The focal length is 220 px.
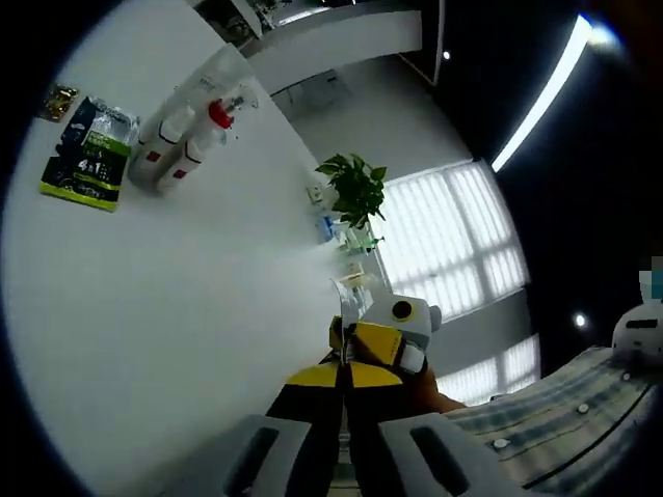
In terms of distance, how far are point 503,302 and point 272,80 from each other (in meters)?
3.83

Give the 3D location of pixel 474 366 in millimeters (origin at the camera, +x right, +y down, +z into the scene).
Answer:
(1712, 1404, 1940)

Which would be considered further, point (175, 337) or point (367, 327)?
point (175, 337)

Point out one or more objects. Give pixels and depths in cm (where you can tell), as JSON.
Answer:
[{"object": "white table", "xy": [186, 310], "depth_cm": 21.6}, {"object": "red cap", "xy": [219, 113], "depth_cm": 19.1}, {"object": "potted plant", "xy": [355, 186], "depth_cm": 93.8}, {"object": "striped sleeve", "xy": [560, 414]}]

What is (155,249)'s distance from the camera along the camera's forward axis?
19.7 centimetres

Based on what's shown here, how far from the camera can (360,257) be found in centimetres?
126.1

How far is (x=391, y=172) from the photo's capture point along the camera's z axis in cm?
239.9

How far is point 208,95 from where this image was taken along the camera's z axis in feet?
0.54

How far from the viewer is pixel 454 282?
6.982 ft

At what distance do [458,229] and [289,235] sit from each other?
2212 mm

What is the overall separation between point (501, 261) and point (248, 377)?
274.4cm

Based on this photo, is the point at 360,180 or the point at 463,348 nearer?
the point at 360,180

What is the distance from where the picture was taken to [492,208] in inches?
82.63

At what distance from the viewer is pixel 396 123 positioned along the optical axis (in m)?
2.43

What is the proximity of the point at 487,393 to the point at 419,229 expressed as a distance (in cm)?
237.1

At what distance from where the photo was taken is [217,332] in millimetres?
251

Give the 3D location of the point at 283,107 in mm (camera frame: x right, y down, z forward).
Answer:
(-749, -2151, 2781)

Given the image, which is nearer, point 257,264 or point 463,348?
point 257,264
